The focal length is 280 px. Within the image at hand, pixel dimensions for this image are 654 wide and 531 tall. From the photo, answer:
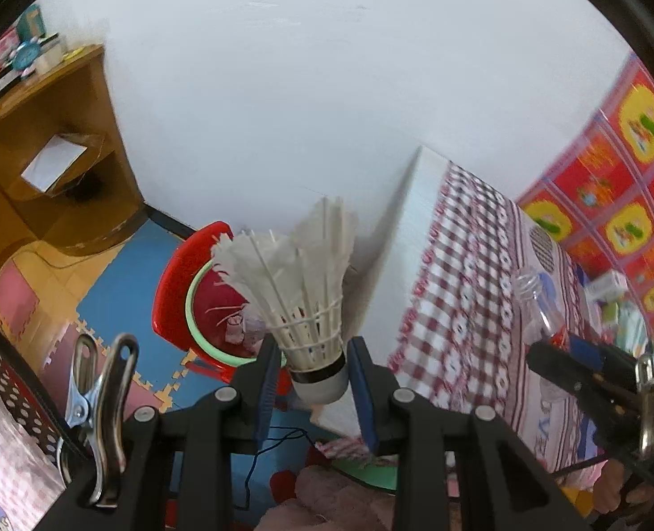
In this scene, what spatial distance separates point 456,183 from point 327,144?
23.4cm

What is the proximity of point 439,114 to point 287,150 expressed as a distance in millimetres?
294

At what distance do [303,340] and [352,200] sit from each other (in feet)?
1.549

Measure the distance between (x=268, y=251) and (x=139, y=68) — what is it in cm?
70.1

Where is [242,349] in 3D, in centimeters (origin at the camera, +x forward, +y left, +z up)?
(61.0, 20.2, -20.1)

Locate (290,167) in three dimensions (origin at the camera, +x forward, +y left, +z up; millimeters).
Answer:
(528, 72, 200)

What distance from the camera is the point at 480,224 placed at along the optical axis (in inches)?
12.30

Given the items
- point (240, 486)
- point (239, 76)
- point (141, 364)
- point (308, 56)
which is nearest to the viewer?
point (308, 56)

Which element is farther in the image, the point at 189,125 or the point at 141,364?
the point at 141,364

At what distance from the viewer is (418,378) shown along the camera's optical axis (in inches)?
7.86

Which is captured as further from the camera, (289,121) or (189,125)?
(189,125)

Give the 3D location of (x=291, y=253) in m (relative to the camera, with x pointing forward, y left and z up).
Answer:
(0.082, 0.011, 0.004)

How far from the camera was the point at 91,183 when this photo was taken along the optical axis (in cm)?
87.1

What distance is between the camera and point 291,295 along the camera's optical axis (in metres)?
0.088

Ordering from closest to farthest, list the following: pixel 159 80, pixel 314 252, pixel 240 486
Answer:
pixel 314 252 < pixel 159 80 < pixel 240 486

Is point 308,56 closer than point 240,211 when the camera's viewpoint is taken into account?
Yes

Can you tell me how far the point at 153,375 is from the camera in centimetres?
75.6

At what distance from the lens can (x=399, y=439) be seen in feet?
0.212

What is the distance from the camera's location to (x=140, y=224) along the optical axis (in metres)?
0.977

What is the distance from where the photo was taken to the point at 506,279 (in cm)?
28.2

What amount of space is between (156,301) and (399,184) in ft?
1.627

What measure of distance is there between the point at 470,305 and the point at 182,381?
2.961 ft

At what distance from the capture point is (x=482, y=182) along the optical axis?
14.59 inches
